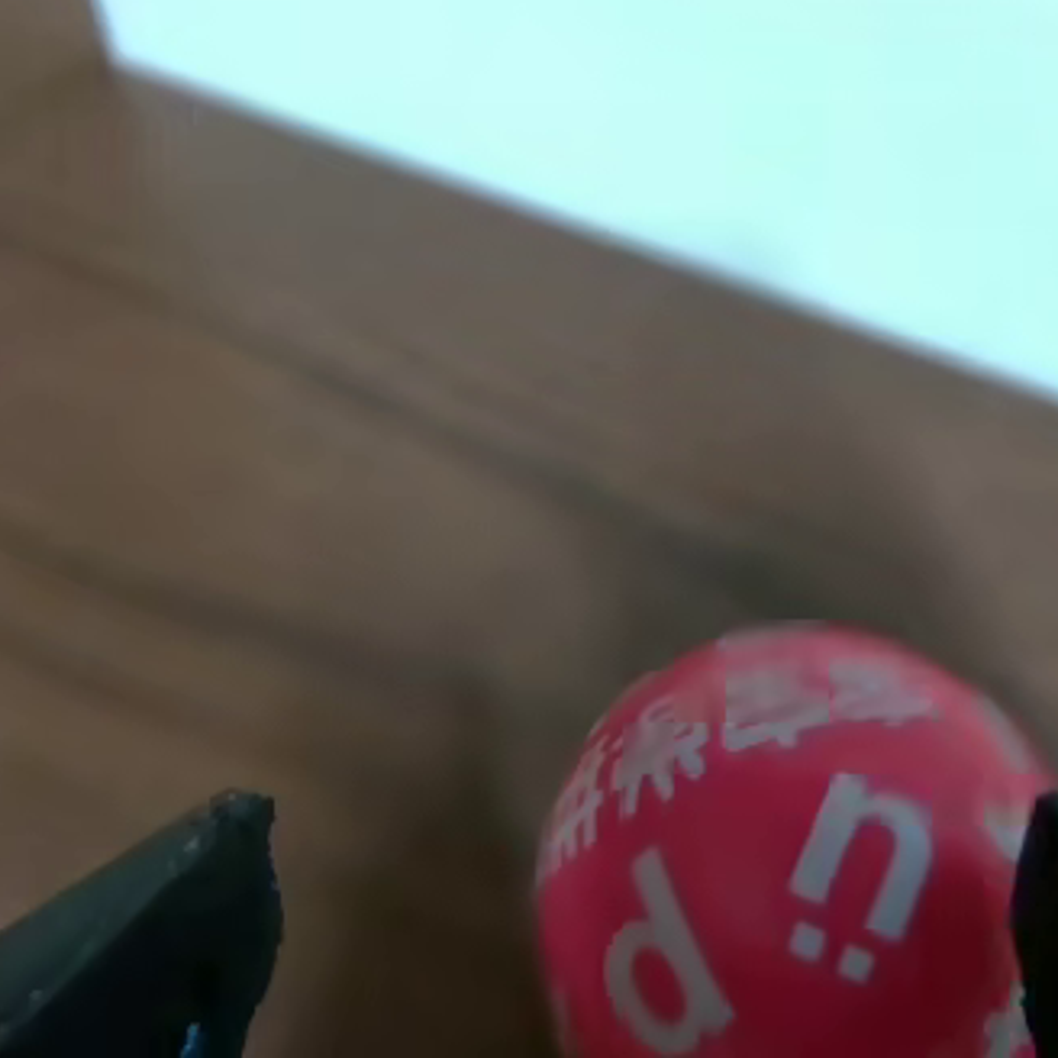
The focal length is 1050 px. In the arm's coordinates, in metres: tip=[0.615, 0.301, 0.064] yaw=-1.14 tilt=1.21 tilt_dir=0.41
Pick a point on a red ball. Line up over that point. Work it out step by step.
Red ball: at (791, 846)
Where the gripper would land: (618, 876)
Error right in the picture ≈ 0.016 m
Error up in the picture ≈ 0.001 m
Picture right, in the arm's axes = (cos(yaw), sin(yaw)) = (cos(-1.14), sin(-1.14)) = (0.418, -0.909)
Picture up, in the arm's axes = (-sin(yaw), cos(yaw)) = (0.909, 0.418)
Move = error right * picture right + error up * picture up = 0.016 * (0.418, -0.909) + 0.001 * (0.909, 0.418) = (0.008, -0.014) m
New position = tip + move = (0.615, 0.301) + (0.008, -0.014) = (0.623, 0.287) m
Length of the move = sqrt(0.008^2 + (-0.014)^2) = 0.016 m
Lined up before moving (within 0.02 m)? 0.016 < 0.02, so yes
